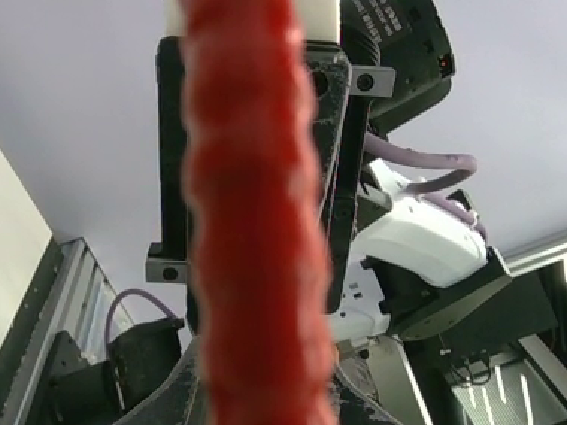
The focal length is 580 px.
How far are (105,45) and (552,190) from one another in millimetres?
657

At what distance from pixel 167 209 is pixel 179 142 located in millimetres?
34

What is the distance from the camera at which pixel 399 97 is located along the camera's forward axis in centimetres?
28.1

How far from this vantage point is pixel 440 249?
0.467 meters

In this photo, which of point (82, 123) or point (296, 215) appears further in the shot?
point (82, 123)

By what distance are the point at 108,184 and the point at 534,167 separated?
1.983 feet

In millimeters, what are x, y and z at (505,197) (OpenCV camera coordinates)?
(328, -21, 874)

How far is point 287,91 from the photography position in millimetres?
65

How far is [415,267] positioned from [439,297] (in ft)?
0.202

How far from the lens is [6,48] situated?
0.692m

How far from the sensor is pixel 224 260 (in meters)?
0.061

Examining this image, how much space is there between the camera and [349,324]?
53.5cm

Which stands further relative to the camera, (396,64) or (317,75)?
(396,64)

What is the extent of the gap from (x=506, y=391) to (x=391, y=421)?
4082 millimetres

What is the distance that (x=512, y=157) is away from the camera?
0.847 m

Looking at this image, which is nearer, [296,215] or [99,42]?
[296,215]

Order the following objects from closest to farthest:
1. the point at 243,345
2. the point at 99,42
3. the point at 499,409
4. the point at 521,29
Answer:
the point at 243,345
the point at 99,42
the point at 521,29
the point at 499,409

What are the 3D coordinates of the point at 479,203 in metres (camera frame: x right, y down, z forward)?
(0.290, -0.012, 0.871)

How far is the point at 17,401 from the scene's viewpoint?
1.601 feet

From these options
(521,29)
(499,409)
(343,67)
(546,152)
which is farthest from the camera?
(499,409)

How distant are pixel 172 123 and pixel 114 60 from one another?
569 millimetres

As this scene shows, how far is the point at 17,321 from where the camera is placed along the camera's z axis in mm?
556

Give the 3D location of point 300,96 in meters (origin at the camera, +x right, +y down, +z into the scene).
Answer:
(0.002, -0.013, 0.066)
